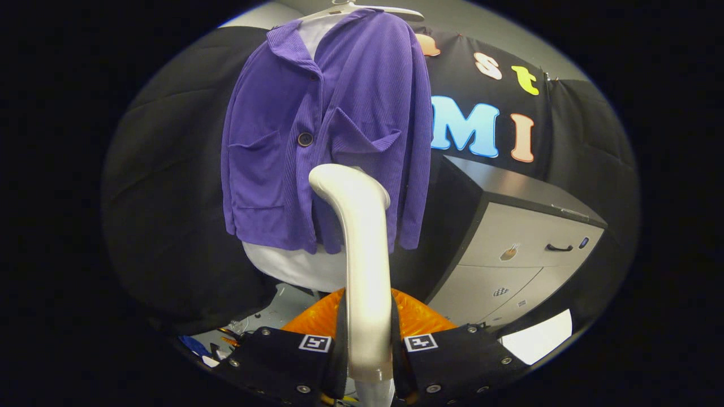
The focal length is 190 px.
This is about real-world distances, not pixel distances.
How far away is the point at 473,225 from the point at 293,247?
0.963 feet

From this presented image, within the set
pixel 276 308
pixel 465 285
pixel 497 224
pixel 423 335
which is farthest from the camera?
pixel 276 308

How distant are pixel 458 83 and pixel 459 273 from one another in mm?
893

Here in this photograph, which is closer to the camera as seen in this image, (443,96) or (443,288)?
(443,288)

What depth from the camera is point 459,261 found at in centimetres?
29.2

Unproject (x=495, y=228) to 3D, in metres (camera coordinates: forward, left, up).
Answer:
(0.237, -0.199, -0.032)

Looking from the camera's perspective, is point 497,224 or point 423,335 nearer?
point 423,335

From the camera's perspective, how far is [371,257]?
12.4 cm

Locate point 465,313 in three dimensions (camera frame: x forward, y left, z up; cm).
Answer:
(40.5, -28.6, -34.4)

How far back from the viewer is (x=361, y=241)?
12.9 centimetres

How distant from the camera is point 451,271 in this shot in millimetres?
311

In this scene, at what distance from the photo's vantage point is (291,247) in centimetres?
29.4

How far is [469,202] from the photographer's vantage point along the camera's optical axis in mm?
259

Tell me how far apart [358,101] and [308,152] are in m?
0.111

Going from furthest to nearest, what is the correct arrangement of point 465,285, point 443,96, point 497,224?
point 443,96
point 465,285
point 497,224

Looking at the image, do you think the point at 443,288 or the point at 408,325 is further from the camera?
the point at 443,288

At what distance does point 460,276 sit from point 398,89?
391mm

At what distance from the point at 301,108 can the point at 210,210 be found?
0.732 metres

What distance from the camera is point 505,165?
2.259ft

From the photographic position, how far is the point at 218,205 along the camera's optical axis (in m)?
0.634

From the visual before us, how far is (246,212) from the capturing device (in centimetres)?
28.2

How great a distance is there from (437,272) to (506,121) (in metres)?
0.869

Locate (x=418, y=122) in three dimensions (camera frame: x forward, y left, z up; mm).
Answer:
(240, -76, 151)
